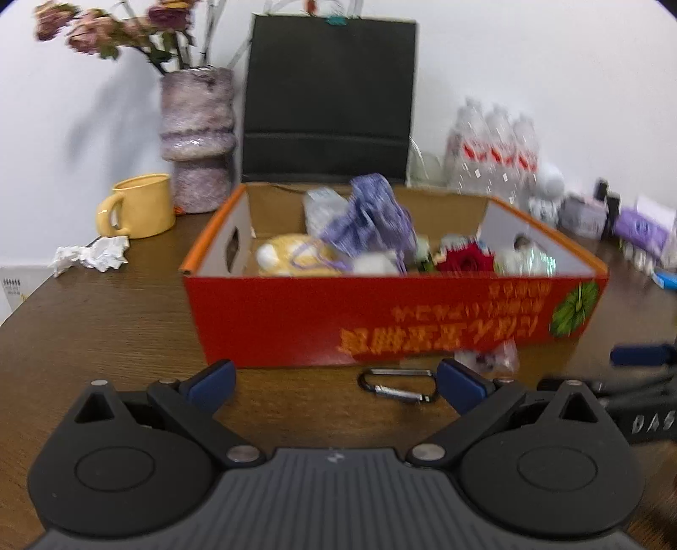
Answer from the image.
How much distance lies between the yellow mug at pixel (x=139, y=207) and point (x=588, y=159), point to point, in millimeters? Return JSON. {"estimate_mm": 926}
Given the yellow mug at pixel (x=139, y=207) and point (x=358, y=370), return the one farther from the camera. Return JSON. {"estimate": "yellow mug at pixel (x=139, y=207)"}
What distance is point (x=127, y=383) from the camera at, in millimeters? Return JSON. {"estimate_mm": 171}
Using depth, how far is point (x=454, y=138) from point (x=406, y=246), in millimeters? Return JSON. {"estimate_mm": 389}
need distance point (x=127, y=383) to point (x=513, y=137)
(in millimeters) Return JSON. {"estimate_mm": 683}
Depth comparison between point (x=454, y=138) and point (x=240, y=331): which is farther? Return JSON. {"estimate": "point (x=454, y=138)"}
